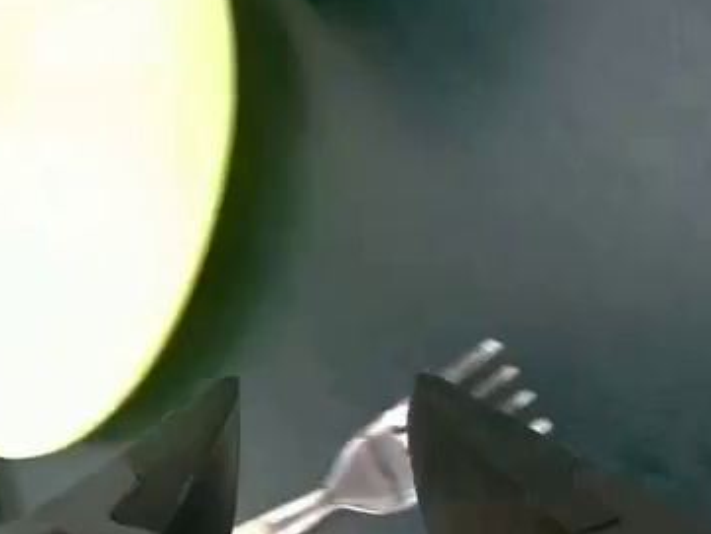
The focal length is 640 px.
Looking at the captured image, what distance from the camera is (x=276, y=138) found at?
214 millimetres

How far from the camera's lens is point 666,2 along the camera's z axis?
161mm

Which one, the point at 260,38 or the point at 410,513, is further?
the point at 260,38

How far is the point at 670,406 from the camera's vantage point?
0.148 meters

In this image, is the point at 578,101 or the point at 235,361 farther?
the point at 235,361

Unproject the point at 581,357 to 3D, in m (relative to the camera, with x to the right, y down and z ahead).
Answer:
(0.052, 0.022, 0.158)

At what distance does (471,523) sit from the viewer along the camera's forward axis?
8.0 cm

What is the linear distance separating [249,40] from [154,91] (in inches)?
1.83

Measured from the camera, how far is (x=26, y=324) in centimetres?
26.8

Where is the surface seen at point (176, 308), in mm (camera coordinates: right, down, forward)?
(-57, 13, 197)

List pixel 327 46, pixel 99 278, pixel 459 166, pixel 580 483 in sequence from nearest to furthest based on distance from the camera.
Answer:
pixel 580 483 < pixel 459 166 < pixel 327 46 < pixel 99 278

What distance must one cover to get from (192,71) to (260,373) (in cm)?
11.1

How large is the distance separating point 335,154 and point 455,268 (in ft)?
0.178

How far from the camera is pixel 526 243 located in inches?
6.63

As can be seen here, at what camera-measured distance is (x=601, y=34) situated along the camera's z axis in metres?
0.167

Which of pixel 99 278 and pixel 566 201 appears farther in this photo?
pixel 99 278

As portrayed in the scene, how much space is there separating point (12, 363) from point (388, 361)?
0.182 meters

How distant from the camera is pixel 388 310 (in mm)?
184

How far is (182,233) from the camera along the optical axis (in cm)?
21.8

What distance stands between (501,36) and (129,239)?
0.493 ft

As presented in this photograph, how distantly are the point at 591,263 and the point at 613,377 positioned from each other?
0.027m

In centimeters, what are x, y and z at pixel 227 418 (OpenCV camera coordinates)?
(-1.8, 2.1, 8.6)

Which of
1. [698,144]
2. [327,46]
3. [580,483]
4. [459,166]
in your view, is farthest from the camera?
[327,46]
